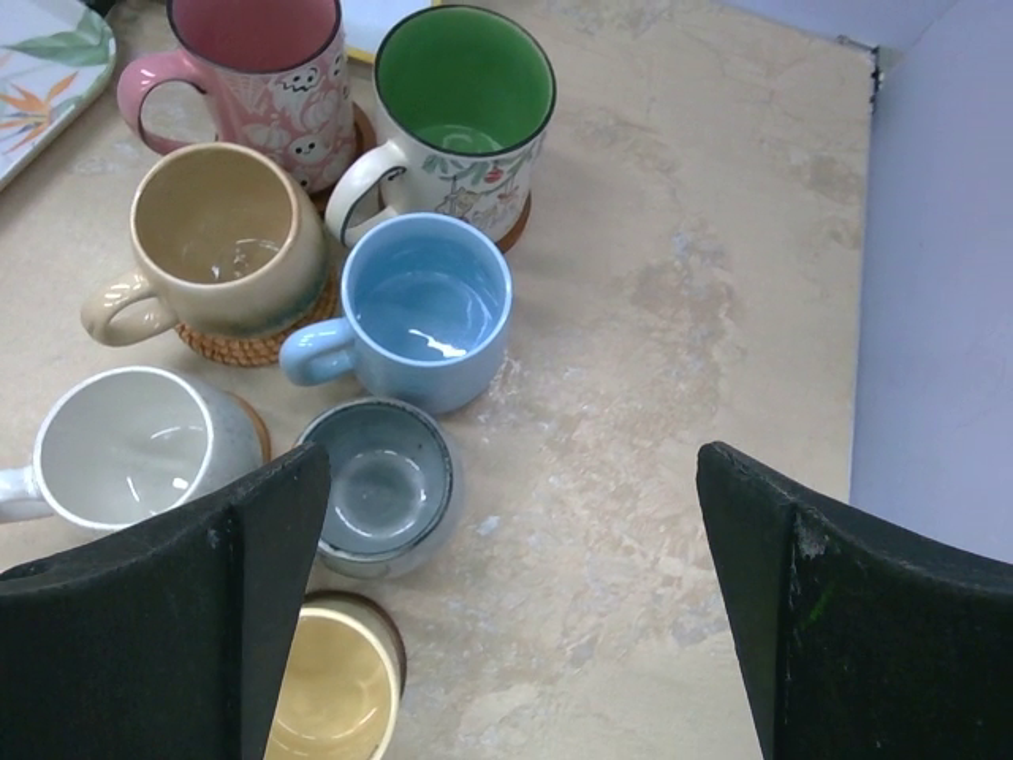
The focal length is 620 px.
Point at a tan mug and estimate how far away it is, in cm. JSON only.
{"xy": [230, 244], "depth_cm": 38.6}
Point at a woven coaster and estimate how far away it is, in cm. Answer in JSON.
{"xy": [238, 352], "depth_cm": 39.3}
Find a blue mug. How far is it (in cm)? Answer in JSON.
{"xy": [428, 285], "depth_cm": 41.4}
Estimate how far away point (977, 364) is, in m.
0.399
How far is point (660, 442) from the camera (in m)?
0.432
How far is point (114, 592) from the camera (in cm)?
7.1
